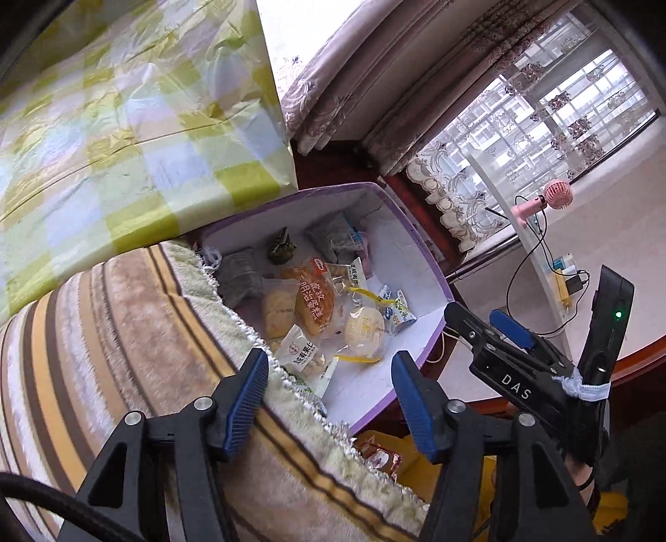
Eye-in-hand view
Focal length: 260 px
[request] What does the pale round pastry @ [364, 326] measure across (centimetres)? A rough figure will do. Number only.
[reply] 6
[request] depth check: the striped cushion vs the pale round pastry @ [364, 326], which is farther
[reply] pale round pastry
[request] Please determine how far apart the striped cushion @ [140, 332] and the pale round pastry @ [364, 326] are. (in centimetres) A rough figure will do. Number only.
[reply] 29
